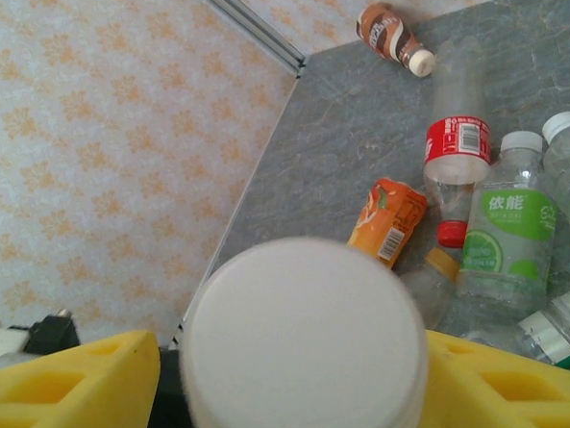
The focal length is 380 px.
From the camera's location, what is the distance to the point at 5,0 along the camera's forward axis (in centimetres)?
58.2

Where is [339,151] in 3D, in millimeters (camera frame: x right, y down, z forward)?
(87, -100, 596)

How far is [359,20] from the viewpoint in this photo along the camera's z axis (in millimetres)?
584

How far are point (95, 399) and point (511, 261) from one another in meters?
0.308

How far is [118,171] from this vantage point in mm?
721

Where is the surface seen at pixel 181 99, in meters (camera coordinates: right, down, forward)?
(-0.213, -0.235, 0.759)

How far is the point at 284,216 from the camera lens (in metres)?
0.641

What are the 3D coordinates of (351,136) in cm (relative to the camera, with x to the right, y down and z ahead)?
(10.4, -12.3, 58.8)

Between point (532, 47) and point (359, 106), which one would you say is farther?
point (359, 106)

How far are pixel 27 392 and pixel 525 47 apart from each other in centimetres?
51.9

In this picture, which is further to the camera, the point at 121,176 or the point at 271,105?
the point at 271,105

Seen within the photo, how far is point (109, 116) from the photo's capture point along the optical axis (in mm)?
694

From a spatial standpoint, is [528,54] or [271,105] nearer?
[528,54]

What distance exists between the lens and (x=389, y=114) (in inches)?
21.25

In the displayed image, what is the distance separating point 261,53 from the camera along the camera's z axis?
0.836 metres

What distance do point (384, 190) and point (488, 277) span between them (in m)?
0.144

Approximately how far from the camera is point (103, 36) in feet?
2.175

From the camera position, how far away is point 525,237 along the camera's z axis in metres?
0.293

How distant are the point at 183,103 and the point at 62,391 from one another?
75.8cm

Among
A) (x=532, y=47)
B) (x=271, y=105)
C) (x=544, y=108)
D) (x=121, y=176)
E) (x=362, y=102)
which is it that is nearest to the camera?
(x=544, y=108)

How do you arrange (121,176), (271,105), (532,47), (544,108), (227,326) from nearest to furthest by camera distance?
1. (227,326)
2. (544,108)
3. (532,47)
4. (121,176)
5. (271,105)

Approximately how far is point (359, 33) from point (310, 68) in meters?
0.190

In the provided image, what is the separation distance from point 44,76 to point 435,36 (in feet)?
2.087
